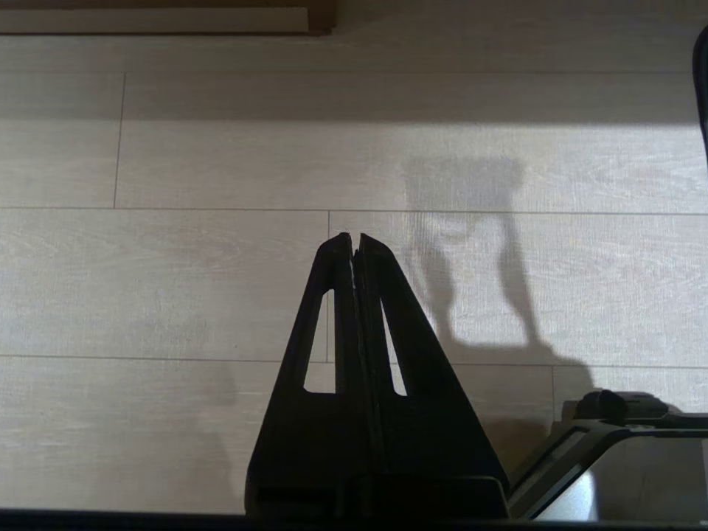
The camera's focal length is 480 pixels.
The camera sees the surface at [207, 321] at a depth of 60.1 cm.
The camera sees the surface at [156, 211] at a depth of 61.7 cm.
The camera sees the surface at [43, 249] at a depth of 60.0 cm.
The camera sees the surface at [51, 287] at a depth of 59.3 cm.
